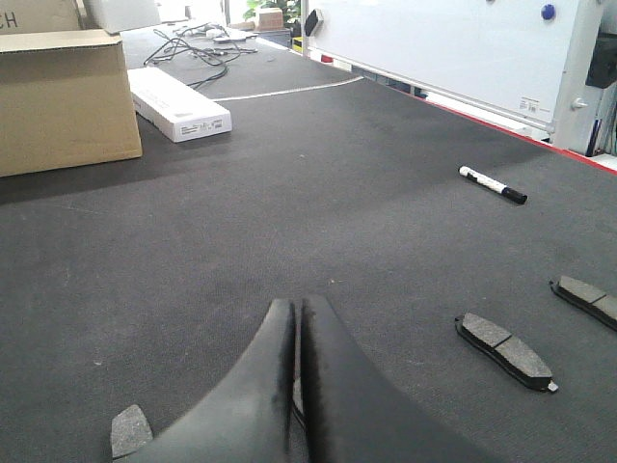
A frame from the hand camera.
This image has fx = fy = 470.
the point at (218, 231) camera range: 71 cm.
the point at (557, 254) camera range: 65 cm.
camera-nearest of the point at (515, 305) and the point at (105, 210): The point at (515, 305).
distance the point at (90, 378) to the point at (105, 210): 36 cm.
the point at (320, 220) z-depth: 73 cm.
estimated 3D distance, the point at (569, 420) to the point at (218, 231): 49 cm.
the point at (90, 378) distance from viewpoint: 47 cm.
